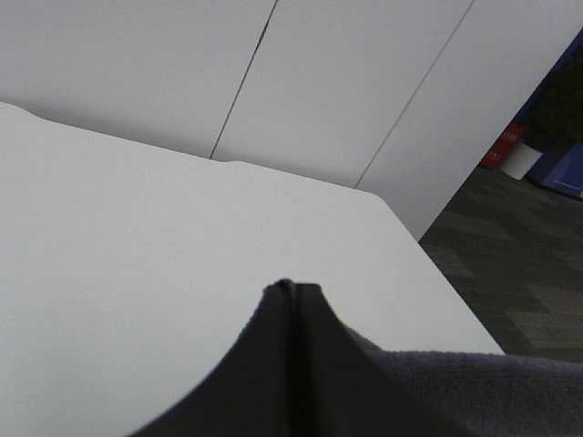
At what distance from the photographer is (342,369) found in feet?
0.255

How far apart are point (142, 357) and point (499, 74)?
1.004m

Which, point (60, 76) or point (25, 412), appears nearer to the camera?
point (25, 412)

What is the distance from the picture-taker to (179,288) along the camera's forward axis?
58.0 cm

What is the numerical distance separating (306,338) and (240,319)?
511 mm

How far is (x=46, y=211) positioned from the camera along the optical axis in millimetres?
589

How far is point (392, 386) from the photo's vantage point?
0.238 ft

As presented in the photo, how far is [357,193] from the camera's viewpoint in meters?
1.086

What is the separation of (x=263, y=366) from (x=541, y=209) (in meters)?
5.198

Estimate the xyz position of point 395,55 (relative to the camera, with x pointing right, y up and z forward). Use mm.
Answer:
(220, 298, 936)

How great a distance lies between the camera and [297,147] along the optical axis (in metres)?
1.000

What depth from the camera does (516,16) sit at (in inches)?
38.86

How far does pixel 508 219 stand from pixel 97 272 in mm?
3941

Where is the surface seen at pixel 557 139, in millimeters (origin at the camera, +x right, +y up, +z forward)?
(2833, 624, 4796)

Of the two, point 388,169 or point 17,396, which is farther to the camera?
point 388,169

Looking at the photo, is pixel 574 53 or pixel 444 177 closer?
pixel 444 177

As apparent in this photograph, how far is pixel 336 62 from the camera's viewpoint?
0.901 meters

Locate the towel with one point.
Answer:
(474, 391)
